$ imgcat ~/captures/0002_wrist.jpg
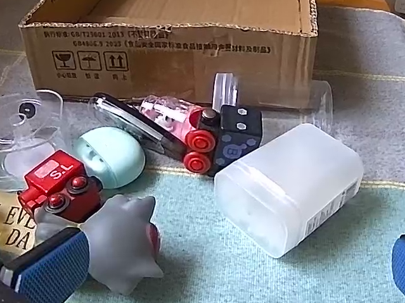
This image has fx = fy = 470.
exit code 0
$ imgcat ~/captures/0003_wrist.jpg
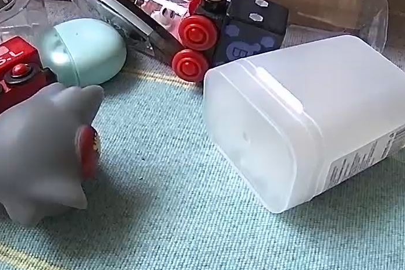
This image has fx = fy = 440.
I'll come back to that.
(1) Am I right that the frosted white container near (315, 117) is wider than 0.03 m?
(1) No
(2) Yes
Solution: 2
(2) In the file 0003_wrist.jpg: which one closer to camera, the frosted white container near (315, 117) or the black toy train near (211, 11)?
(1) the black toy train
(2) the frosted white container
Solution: 2
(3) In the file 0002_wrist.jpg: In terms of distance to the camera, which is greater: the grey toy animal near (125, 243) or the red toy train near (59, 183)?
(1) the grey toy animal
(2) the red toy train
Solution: 2
